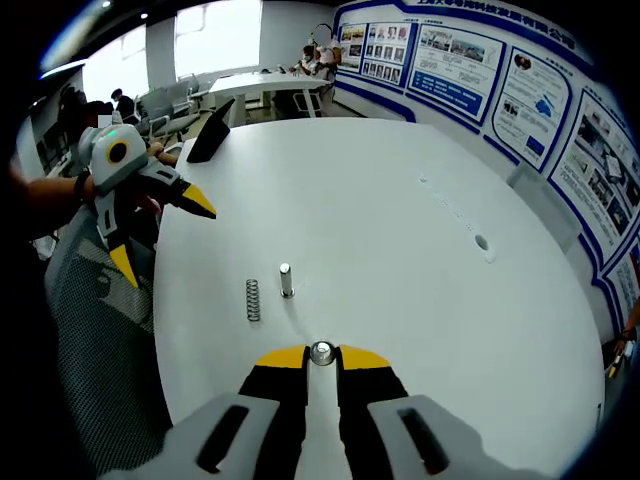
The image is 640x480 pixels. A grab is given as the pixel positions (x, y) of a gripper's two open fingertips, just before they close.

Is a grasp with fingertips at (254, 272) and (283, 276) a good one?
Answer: No

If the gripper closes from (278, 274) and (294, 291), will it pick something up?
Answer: Yes

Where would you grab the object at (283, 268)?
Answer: [[273, 283], [300, 282]]

